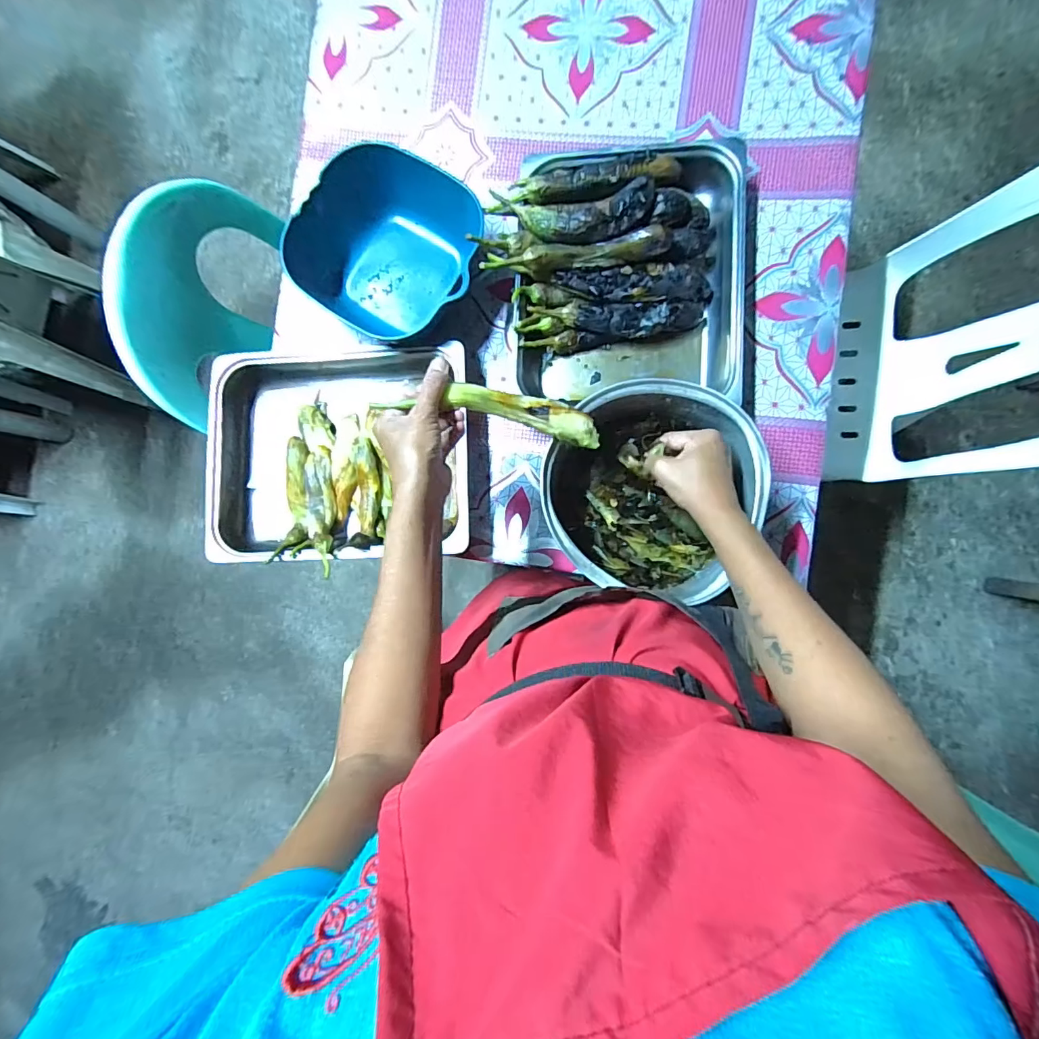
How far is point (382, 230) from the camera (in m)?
0.542
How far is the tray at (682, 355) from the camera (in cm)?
55.6
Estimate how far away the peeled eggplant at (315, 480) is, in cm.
58.3
